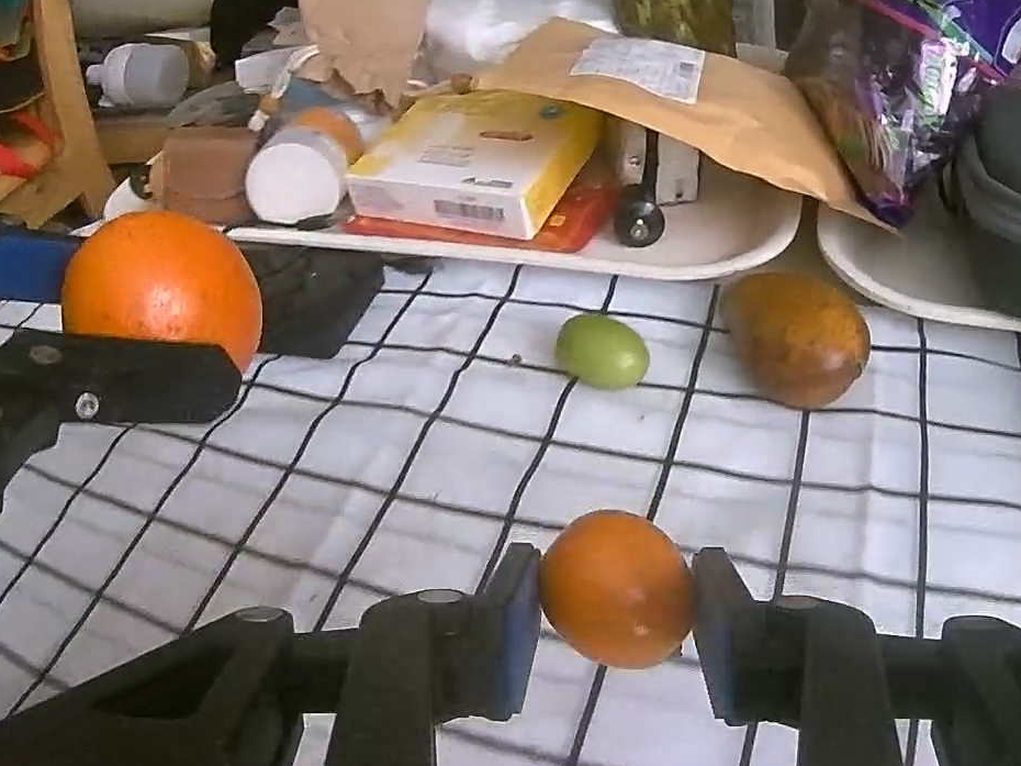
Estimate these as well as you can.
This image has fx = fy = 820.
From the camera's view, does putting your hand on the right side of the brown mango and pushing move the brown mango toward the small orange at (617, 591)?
Yes.
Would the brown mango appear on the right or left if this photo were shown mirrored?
Left.
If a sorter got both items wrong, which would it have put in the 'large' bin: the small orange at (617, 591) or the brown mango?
The small orange.
